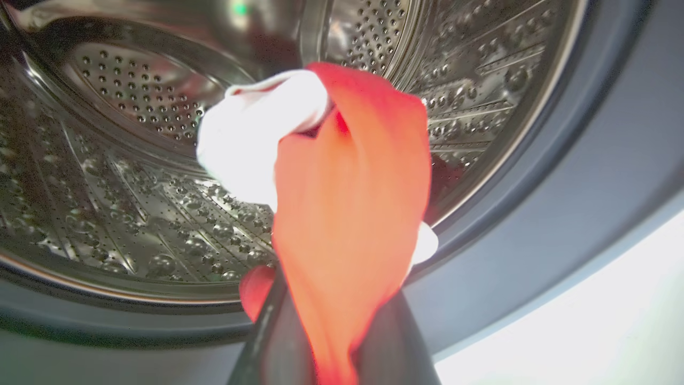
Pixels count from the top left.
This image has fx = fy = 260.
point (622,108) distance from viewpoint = 133mm
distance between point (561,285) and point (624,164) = 82mm
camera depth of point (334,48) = 398mm
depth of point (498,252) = 203mm
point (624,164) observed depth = 136mm
